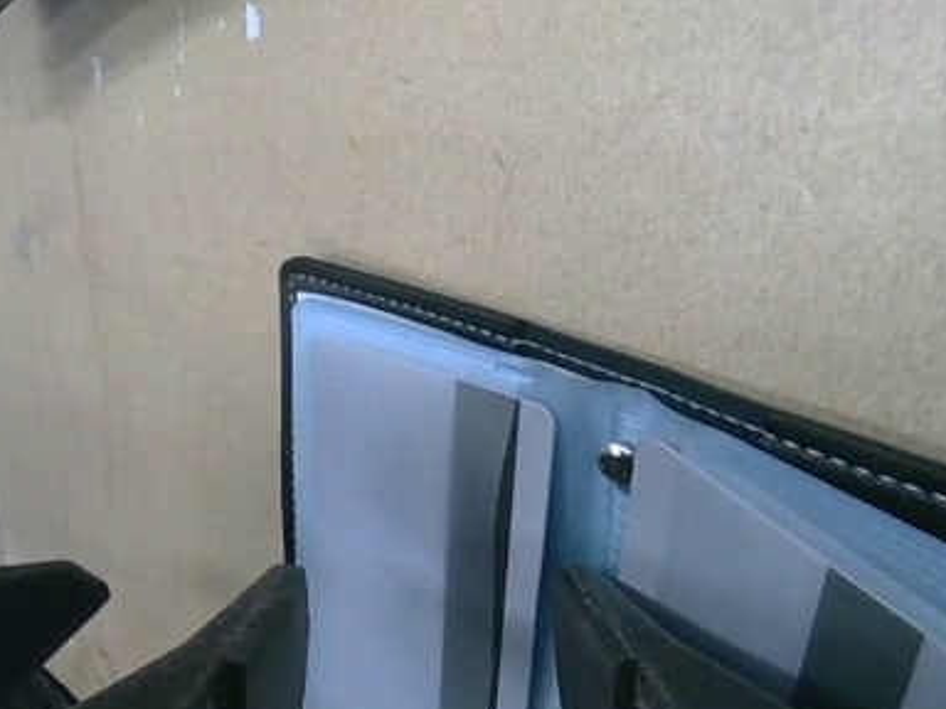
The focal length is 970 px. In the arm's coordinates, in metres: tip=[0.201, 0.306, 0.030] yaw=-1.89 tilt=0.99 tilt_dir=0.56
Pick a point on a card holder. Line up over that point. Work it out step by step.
Card holder: at (432, 690)
Going straight down, the gripper lands at: (479, 568)
Error right in the image: about -0.013 m
Error up in the image: about -0.028 m
Image right, in the arm's axes = (cos(yaw), sin(yaw)) = (cos(-1.89), sin(-1.89)) = (-0.314, -0.949)
Image up, in the arm's axes = (-sin(yaw), cos(yaw)) = (0.949, -0.314)
Move = error right * image right + error up * image up = -0.013 * (-0.314, -0.949) + (-0.028) * (0.949, -0.314) = (-0.022, 0.021) m
Goal = tip + move = (0.201, 0.306) + (-0.022, 0.021) = (0.179, 0.327) m
Length of the move = sqrt((-0.022)^2 + 0.021^2) = 0.030 m
Lined up before the move (within 0.02 m)? 0.030 >= 0.02, so no
